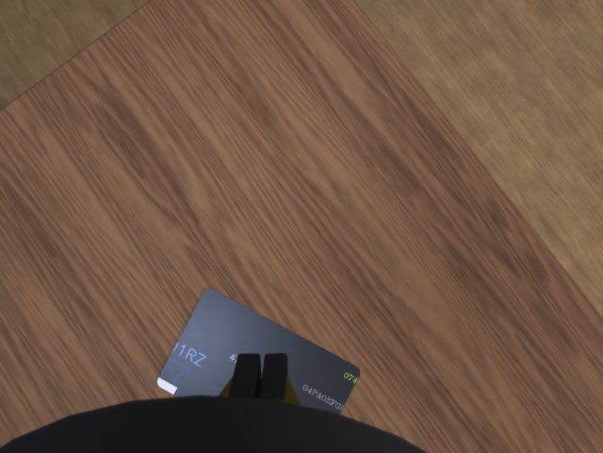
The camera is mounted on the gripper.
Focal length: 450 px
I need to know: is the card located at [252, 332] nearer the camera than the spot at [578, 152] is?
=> Yes.
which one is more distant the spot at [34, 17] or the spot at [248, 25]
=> spot at [34, 17]
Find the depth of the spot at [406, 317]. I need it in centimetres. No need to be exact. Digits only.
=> 22
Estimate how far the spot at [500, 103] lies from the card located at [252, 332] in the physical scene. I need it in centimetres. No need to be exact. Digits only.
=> 94
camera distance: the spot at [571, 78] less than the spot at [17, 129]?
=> No.
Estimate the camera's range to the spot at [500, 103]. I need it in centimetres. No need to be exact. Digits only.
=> 97
